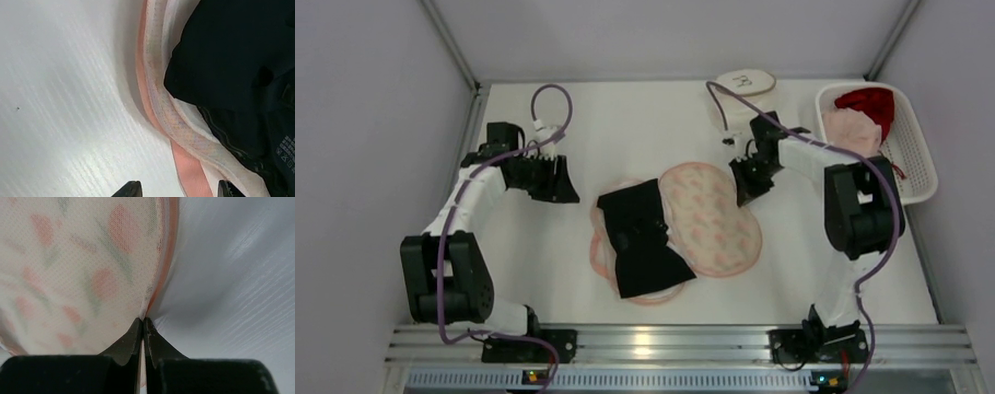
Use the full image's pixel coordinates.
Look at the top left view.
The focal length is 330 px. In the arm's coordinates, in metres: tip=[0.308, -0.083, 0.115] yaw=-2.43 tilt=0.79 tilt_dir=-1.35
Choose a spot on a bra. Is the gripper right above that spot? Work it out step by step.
Bra: pixel (282, 88)
Where the gripper would land: (112, 148)
Offset right in the picture ≈ 0.127 m
Offset up in the picture ≈ 0.041 m
Picture right, in the arm's axes = (cos(yaw), sin(yaw)) = (cos(-2.43), sin(-2.43)) = (-0.757, -0.653)
Picture up, in the arm's axes = (-sin(yaw), cos(yaw)) = (0.653, -0.757)
Move = offset right × picture right + offset up × picture up = 0.127 × (-0.757, -0.653) + 0.041 × (0.653, -0.757) = (-0.069, -0.114) m
Goal = tip + move = (0.308, -0.083) + (-0.069, -0.114) = (0.239, -0.197) m
Length of the move = √((-0.069)² + (-0.114)²) = 0.133 m
Lined up (within 0.02 m)? 0.133 ≥ 0.02, so no
